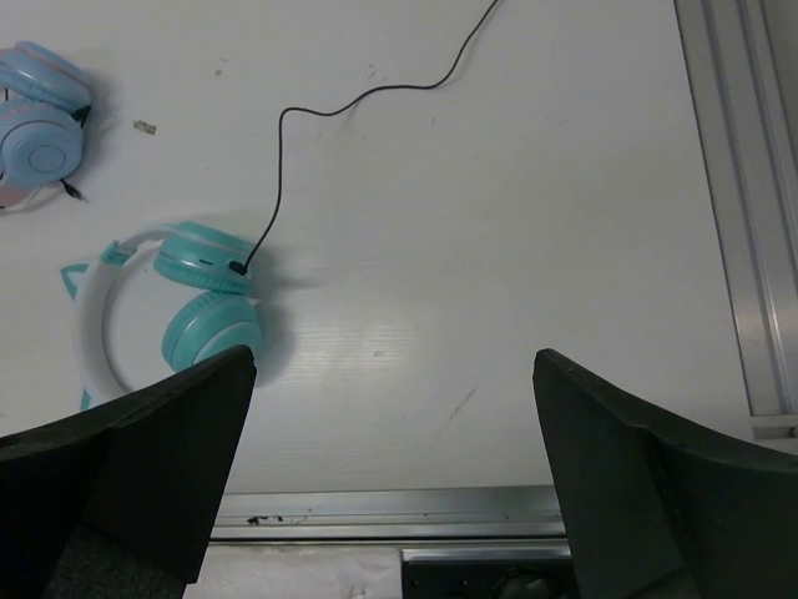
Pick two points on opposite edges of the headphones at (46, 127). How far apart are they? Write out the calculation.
True size ≈ 13.4 cm
Endpoints: (46, 49), (46, 184)
Size in pixels = 184 - 49 = 135 px
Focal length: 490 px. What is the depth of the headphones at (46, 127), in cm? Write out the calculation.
Distance = focal length · true size / size in pixels = 490 · 13.4 / 135 = 48.6 cm
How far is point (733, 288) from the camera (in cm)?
40.4
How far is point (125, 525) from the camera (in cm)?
8.4
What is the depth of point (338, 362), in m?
0.450
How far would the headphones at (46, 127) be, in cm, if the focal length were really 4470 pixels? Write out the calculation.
Distance = focal length · true size / size in pixels = 4470 · 13.4 / 135 = 443.7 cm
